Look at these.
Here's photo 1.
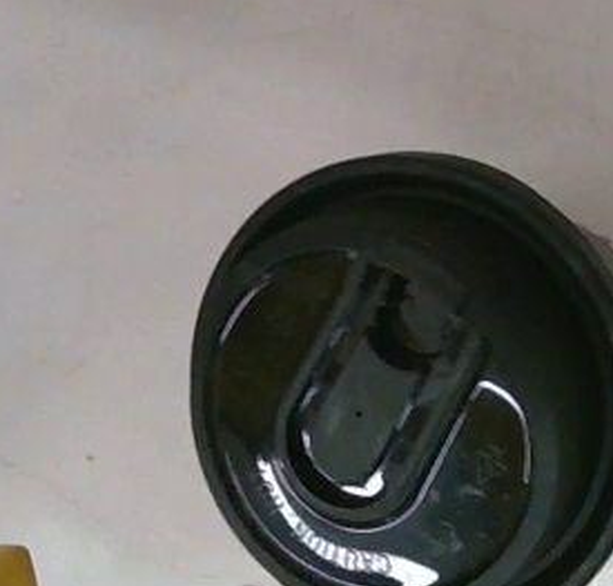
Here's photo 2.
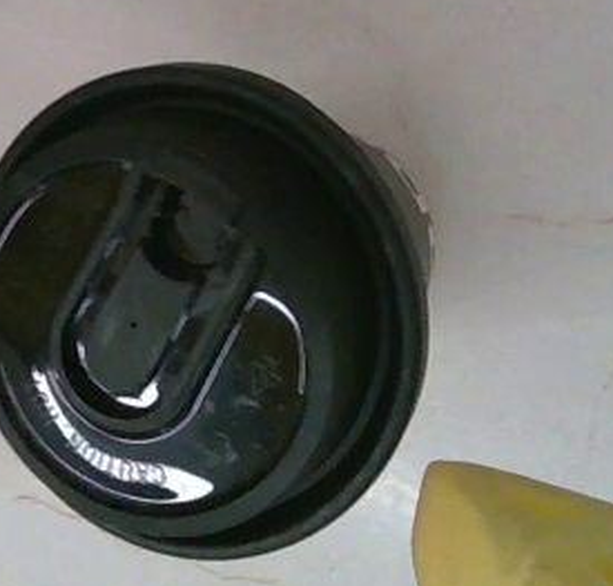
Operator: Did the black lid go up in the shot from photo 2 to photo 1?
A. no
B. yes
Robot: A
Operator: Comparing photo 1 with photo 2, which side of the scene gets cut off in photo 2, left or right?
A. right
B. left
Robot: B
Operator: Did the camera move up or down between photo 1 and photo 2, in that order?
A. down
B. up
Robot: A
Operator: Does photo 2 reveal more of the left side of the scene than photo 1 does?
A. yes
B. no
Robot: B
